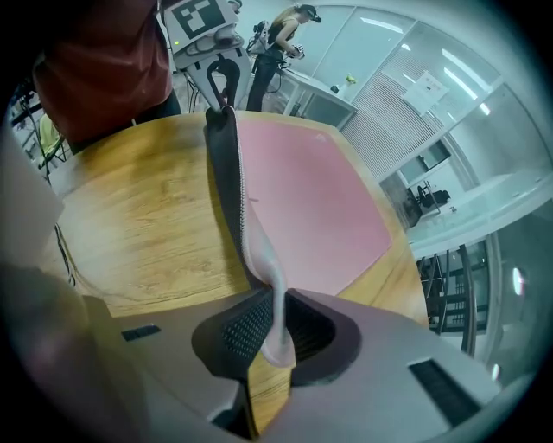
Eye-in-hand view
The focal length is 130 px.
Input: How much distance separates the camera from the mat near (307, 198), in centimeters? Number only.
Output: 23.6
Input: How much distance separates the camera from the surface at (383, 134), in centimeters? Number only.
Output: 115.8
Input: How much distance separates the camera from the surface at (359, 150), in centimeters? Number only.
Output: 146.2
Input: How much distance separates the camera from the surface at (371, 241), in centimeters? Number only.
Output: 26.1
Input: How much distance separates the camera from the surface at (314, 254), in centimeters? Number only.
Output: 19.9
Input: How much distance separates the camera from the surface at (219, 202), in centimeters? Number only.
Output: 17.9
